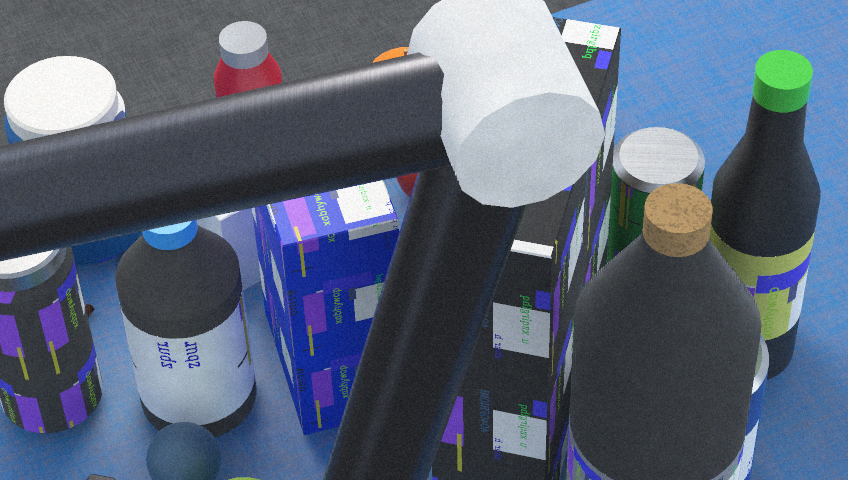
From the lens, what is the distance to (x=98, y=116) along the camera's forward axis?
4.048 feet

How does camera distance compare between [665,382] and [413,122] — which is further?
[665,382]

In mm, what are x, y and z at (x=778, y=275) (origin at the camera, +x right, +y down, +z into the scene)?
(200, 20, 1169)

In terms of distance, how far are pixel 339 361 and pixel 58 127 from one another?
22.1cm

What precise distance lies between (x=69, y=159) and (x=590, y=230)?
39.8cm

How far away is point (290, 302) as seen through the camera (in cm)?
113.2

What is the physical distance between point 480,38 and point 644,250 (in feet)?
0.638

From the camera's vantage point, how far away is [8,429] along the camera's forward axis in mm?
1233

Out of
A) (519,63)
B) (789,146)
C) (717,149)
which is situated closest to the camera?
(519,63)

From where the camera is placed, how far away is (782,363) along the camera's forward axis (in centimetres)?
124.0

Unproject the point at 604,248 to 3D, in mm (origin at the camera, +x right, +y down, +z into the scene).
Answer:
(106, 5, 1214)

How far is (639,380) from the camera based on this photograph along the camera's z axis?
3.112 ft

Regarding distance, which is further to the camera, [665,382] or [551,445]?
[551,445]

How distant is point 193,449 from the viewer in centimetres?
117.0

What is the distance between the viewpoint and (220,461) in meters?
1.188

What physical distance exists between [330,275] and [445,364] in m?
0.268

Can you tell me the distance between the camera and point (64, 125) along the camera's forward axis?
1.229 metres
